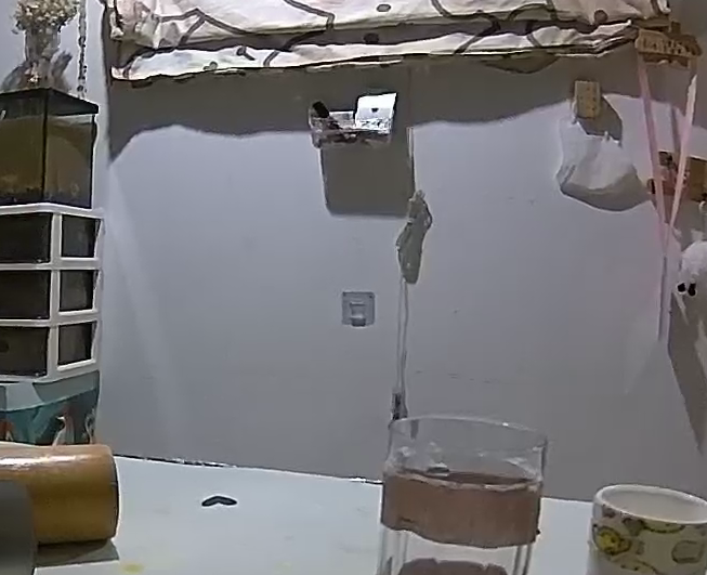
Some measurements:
Operator: Can you tell how far the surface at (604, 242) is from the camera?
A: 1.28 m B: 2.49 m C: 0.66 m
Robot: A
Operator: Report the point-to-point distance between the surface at (604, 242) and the surface at (519, 257).
A: 0.07 m B: 0.32 m C: 0.15 m
Robot: C
Operator: What's the camera depth reading for the surface at (115, 127)?
A: 0.66 m B: 2.05 m C: 1.41 m D: 0.96 m
Robot: C
Operator: How much distance separates the camera from the surface at (584, 214)?
A: 1.29 m B: 0.65 m
Robot: A
Operator: Could you tell me how far apart the surface at (319, 496) and the surface at (115, 127) really are?
A: 0.51 m B: 1.78 m C: 3.33 m D: 0.95 m
Robot: D
